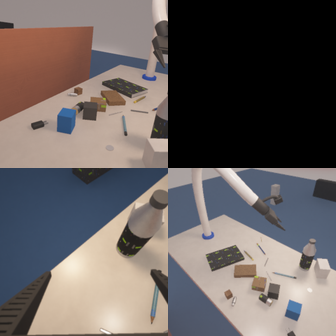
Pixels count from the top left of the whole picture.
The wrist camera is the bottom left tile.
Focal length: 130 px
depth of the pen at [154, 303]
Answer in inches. ~12in
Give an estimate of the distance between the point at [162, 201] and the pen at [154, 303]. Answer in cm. ~24cm
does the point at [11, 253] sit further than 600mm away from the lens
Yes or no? yes
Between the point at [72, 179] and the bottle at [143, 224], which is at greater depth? the point at [72, 179]
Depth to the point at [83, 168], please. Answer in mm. ~1293mm
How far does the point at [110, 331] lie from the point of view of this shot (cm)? ~30cm
